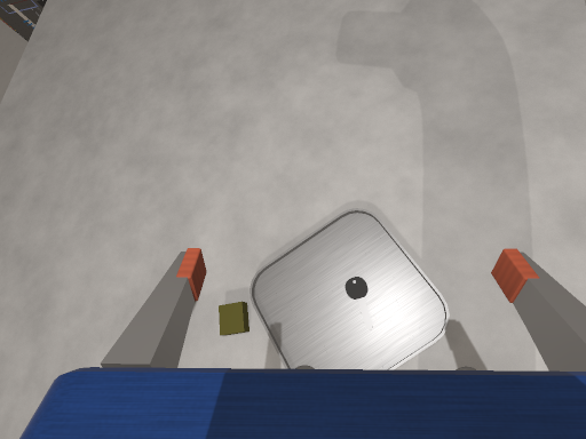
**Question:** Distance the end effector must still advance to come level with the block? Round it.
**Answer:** ~13 centimeters.

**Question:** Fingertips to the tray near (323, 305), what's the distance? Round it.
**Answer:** ~25 centimeters.

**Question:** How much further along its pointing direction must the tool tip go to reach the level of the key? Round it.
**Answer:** ~14 centimeters.

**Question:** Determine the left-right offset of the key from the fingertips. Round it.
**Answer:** 5 centimeters right.

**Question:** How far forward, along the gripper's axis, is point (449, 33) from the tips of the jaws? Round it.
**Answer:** ~40 centimeters.

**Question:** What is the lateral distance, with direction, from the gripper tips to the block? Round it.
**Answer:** 9 centimeters left.

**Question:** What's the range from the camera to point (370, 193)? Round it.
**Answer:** ~38 centimeters.

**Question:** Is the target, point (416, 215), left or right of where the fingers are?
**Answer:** Right.

